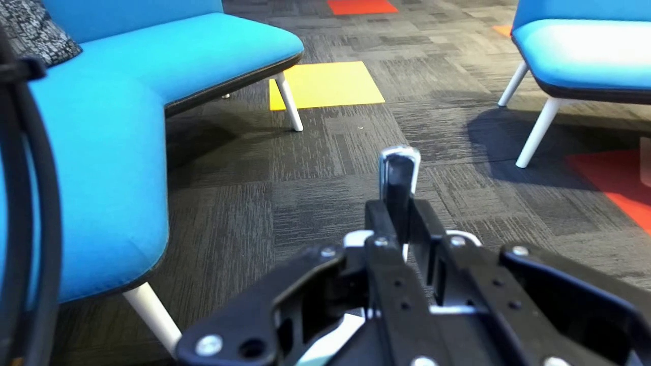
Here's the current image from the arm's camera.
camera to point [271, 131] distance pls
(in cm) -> 182.9 centimetres
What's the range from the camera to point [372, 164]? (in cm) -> 160.1 centimetres
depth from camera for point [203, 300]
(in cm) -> 109.3 centimetres
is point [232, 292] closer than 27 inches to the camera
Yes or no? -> no
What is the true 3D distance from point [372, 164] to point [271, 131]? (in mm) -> 550 millimetres
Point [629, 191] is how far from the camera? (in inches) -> 55.9 inches
